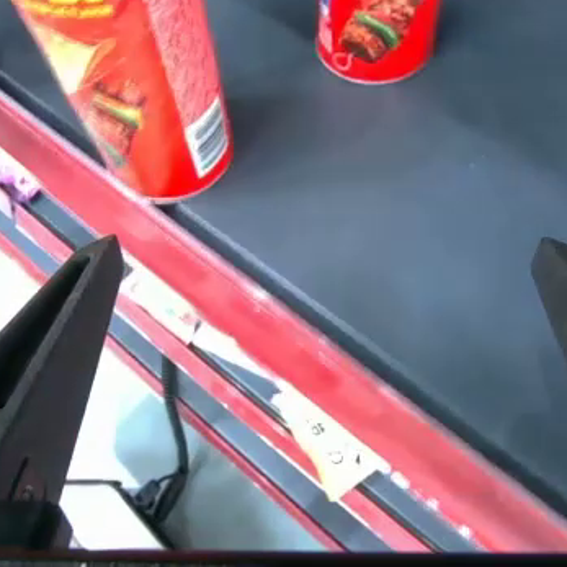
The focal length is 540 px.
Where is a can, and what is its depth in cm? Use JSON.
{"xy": [120, 33], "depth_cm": 17.7}
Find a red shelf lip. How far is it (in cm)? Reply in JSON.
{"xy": [487, 504], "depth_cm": 20.7}
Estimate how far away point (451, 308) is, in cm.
22.9
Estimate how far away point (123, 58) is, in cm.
18.5
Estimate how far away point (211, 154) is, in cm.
24.9
